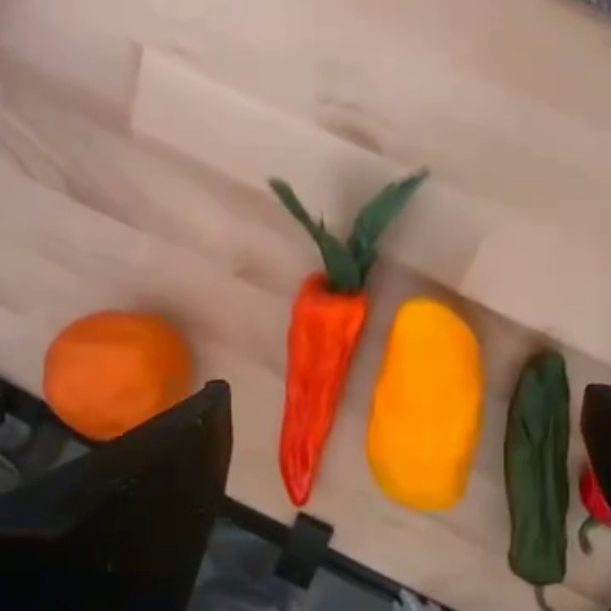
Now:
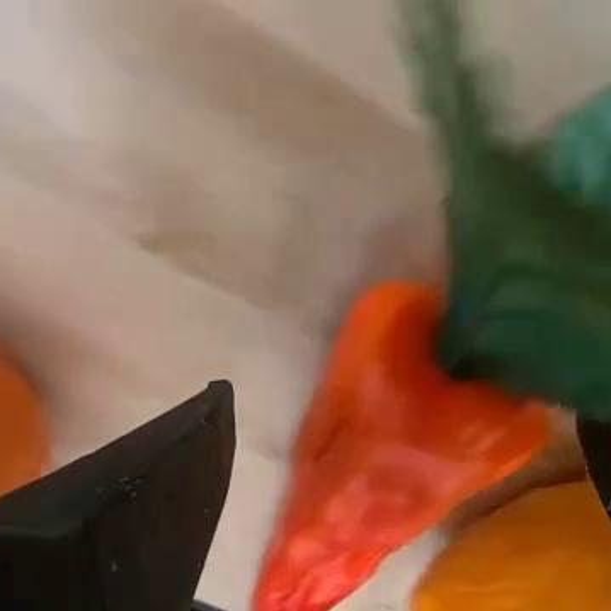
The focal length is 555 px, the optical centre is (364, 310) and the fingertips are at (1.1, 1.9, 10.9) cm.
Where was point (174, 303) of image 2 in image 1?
[245, 299]
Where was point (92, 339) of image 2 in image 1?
[211, 320]
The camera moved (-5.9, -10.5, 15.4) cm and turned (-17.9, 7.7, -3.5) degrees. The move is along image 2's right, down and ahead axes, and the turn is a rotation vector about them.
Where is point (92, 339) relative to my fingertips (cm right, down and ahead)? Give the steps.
Match in image 1: (211, 320)
Lens distortion: small
Without the rotation = (211, 320) rotated by (17.9, -7.7, 3.5) degrees = (122, 124)
Shift in y = 124 - 339 = -215 px
Pixels from centre = 124 - 310 = -186 px
Depth = (focal length · move down - pixels from centre · move ahead) / shift = (555 · (-10.5) - (-186) · 15.4) / (-215) = (-5827.5 - (-2864.4)) / (-215) = -2963.1 / (-215) = 13.8 cm
Right of the camera = (x - centre x) · depth / focal length = (92 - 364) · 13.8 / 555 = -6.8 cm
Down from the camera = (y - centre y) · depth / focal length = (339 - 310) · 13.8 / 555 = 0.7 cm
From the fingertips = (right, down, depth) - fingertips = (-6.8, 0.7, 13.8) - (1.1, 1.9, 10.9) = (-7.9, -1.2, 2.9) cm
Would the fingertips close on that exact spot? no
